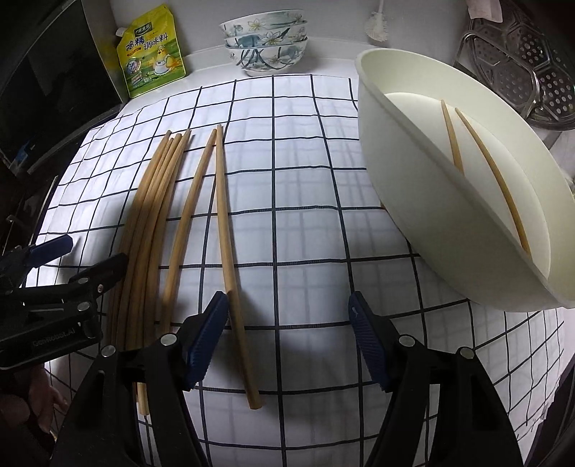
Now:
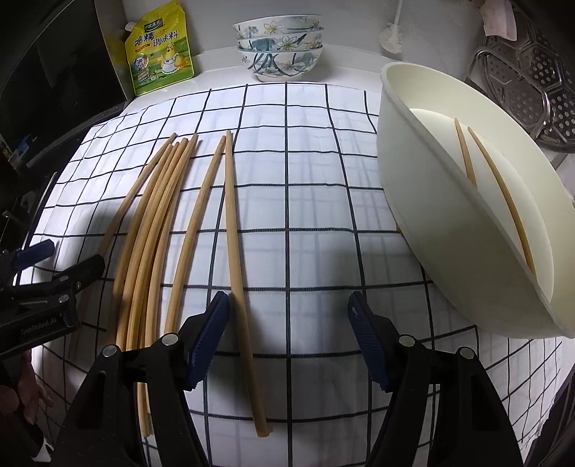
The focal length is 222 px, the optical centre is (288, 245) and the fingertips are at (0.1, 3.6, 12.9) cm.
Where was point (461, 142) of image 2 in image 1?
[447, 123]
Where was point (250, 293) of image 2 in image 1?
[240, 269]
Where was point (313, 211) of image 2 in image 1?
[299, 192]
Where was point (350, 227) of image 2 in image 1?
[334, 205]
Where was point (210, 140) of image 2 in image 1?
[202, 134]
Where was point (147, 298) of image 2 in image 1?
[146, 281]
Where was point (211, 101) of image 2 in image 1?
[202, 98]
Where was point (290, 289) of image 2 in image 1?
[277, 263]
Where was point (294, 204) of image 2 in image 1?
[281, 186]
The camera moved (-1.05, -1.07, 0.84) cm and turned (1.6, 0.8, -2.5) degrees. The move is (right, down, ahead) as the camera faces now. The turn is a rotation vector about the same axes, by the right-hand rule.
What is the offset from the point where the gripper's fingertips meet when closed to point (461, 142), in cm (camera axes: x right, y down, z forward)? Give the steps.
Same point in image 1: (447, 123)
Lens distortion: too large to triangulate
Depth: about 16.6 cm
Right of the camera: about 18.8 cm
Down from the camera: about -11.2 cm
From the fingertips = (right, down, depth) - fingertips = (18.8, -11.2, 16.6) - (0.1, 3.6, 12.9) = (18.7, -14.8, 3.7) cm
Between the fingers? no
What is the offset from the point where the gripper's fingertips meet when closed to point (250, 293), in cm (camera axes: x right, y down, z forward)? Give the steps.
Same point in image 1: (240, 269)
Lens distortion: small
With the camera's turn undone = (240, 269) rotated by (-1.6, -0.8, 2.5) degrees = (235, 273)
Shift in y = 273 - 293 = -20 px
Pixels from centre = 273 - 245 = 28 px
Depth = (focal length * move down - pixels from centre * move ahead) / shift = (222 * (-1.07) - 28 * 0.84) / (-20) = (-237.54 - 23.52) / (-20) = -261.06 / (-20) = 13.1 cm
Right of the camera = (x - centre x) * depth / focal length = (250 - 288) * 13.1 / 222 = -2.2 cm
Down from the camera = (y - centre y) * depth / focal length = (293 - 245) * 13.1 / 222 = 2.8 cm
From the fingertips = (right, down, depth) - fingertips = (-2.2, 2.8, 13.1) - (0.1, 3.6, 12.9) = (-2.3, -0.8, 0.2) cm
Between the fingers? maybe
